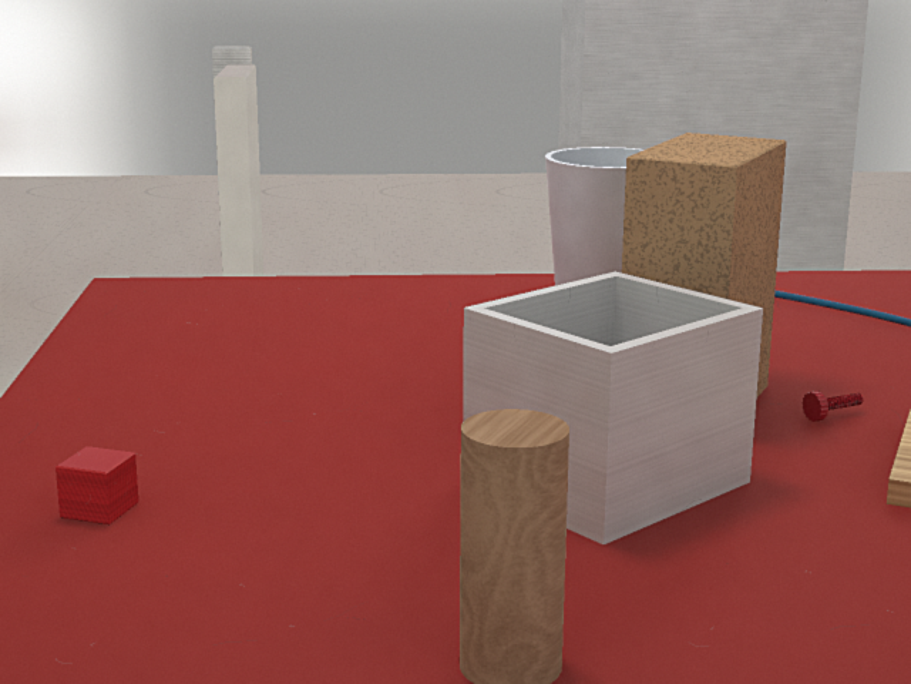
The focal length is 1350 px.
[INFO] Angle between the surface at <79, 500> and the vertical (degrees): 0
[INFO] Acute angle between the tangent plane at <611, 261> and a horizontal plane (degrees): 84
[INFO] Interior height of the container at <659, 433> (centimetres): 7.1
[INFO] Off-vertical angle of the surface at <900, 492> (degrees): 0
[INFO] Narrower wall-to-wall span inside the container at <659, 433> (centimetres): 6.9
